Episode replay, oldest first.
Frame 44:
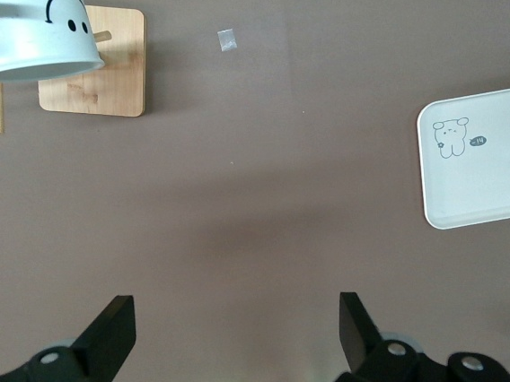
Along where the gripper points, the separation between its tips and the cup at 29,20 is 11.0 cm.
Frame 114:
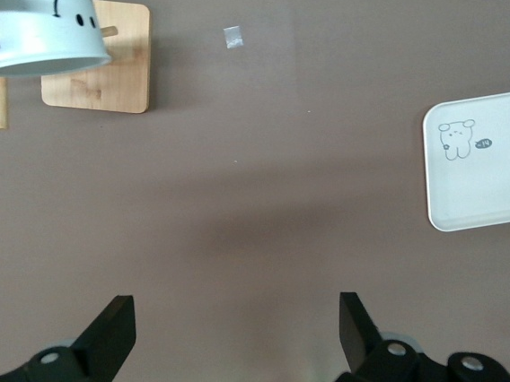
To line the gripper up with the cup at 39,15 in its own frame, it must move 16.9 cm up.
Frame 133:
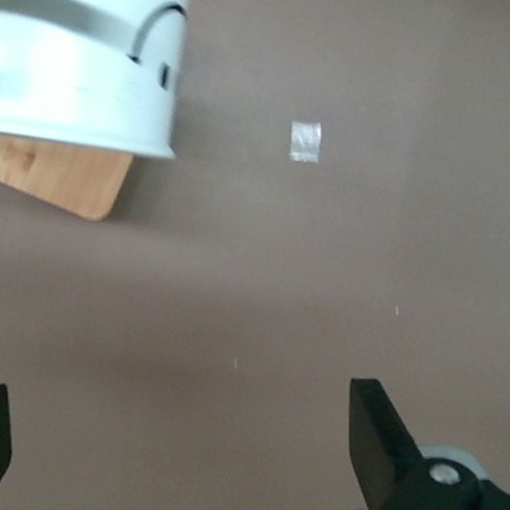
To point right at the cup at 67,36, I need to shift 3.8 cm left and 10.5 cm up.
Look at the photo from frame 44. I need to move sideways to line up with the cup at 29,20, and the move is 16.4 cm left.
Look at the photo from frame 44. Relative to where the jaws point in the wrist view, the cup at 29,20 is 16.7 cm up.
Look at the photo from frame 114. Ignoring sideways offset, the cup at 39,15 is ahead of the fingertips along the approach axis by 10.5 cm.
